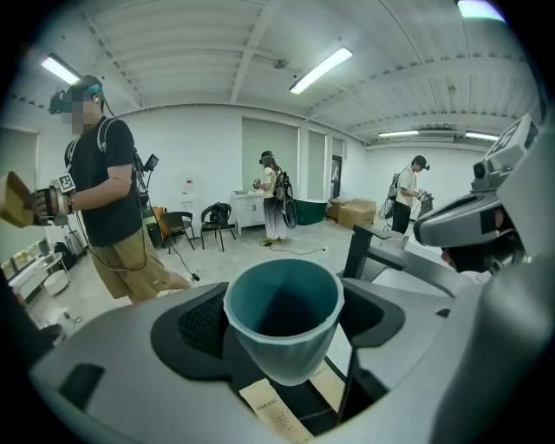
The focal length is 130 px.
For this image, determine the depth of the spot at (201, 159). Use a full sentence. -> The distance between the lens and the spot at (201, 159) is 2.12 m.
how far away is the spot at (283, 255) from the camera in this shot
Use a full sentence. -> The estimated depth of the spot at (283, 255) from the camera is 1.82 m.
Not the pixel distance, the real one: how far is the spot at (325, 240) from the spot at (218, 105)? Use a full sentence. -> The direct distance between the spot at (325, 240) and the spot at (218, 105) works out to 3.32 m.
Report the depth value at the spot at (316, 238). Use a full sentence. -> The picture puts the spot at (316, 238) at a depth of 2.30 m.
